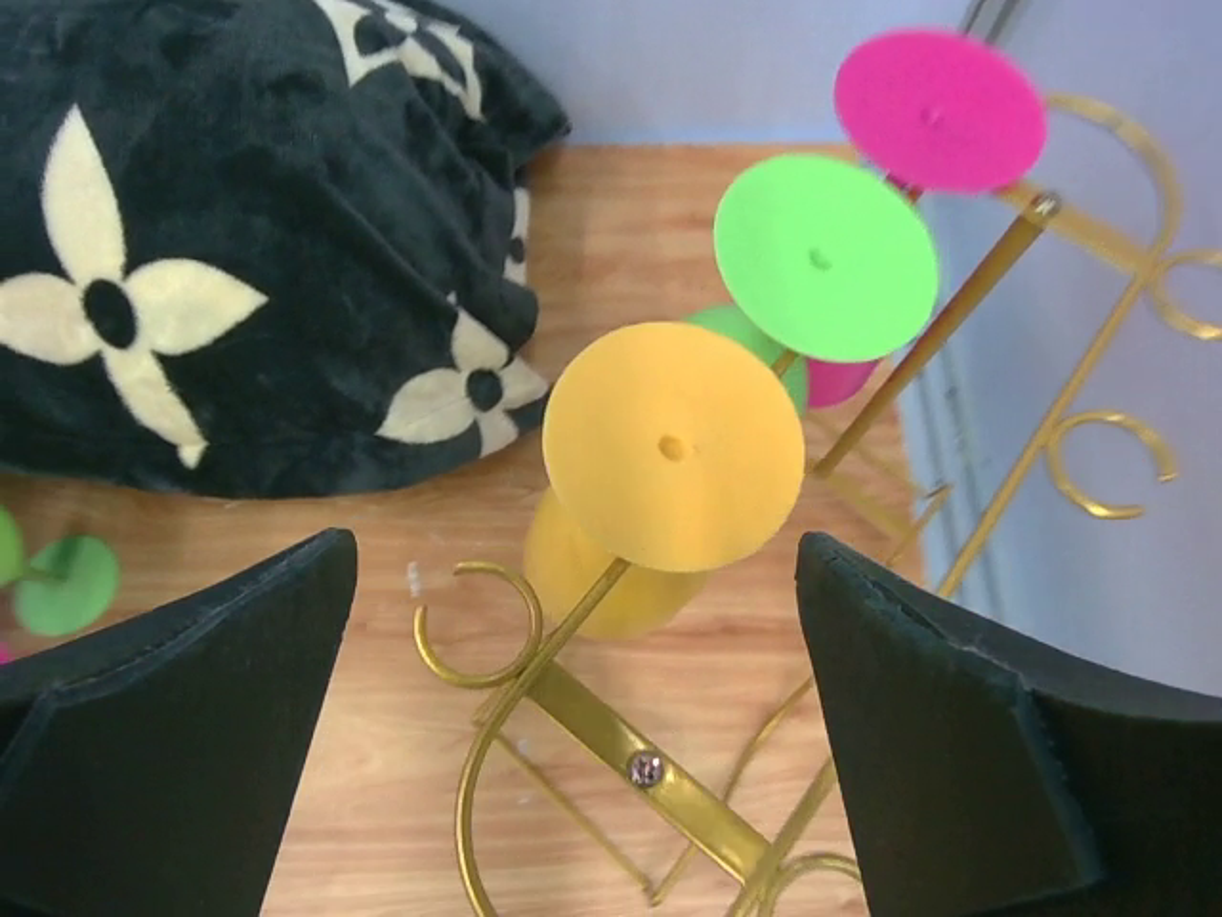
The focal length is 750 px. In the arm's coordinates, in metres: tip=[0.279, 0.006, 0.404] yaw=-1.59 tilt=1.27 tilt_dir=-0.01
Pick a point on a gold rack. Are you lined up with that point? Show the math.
Gold rack: pixel (701, 812)
Where the gripper would land if lowered straight down: (586, 610)
Offset right in the picture ≈ 0.029 m
Offset up in the picture ≈ -0.050 m
Picture right, in the arm's axes = (cos(yaw), sin(yaw)) = (cos(-1.59), sin(-1.59)) = (-0.019, -1.000)
Picture up, in the arm's axes = (-sin(yaw), cos(yaw)) = (1.000, -0.019)
Move = offset right × picture right + offset up × picture up = 0.029 × (-0.019, -1.000) + (-0.050) × (1.000, -0.019) = (-0.051, -0.028) m
Target = tip + move = (0.279, 0.006) + (-0.051, -0.028) = (0.228, -0.022) m
Distance to move = √((-0.051)² + (-0.028)²) = 0.058 m
Lined up (within 0.02 m)? 0.058 ≥ 0.02, so no
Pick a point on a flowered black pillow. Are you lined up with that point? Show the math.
Flowered black pillow: pixel (264, 297)
Where the gripper would land if lowered straight down: (586, 610)
Offset right in the picture ≈ -0.179 m
Offset up in the picture ≈ 0.189 m
Picture right, in the arm's axes = (cos(yaw), sin(yaw)) = (cos(-1.59), sin(-1.59)) = (-0.019, -1.000)
Picture up, in the arm's axes = (-sin(yaw), cos(yaw)) = (1.000, -0.019)
Move = offset right × picture right + offset up × picture up = -0.179 × (-0.019, -1.000) + 0.189 × (1.000, -0.019) = (0.192, 0.175) m
Target = tip + move = (0.279, 0.006) + (0.192, 0.175) = (0.471, 0.181) m
Distance to move = √(0.192² + 0.175²) = 0.260 m
Lined up (within 0.02 m)? 0.260 ≥ 0.02, so no
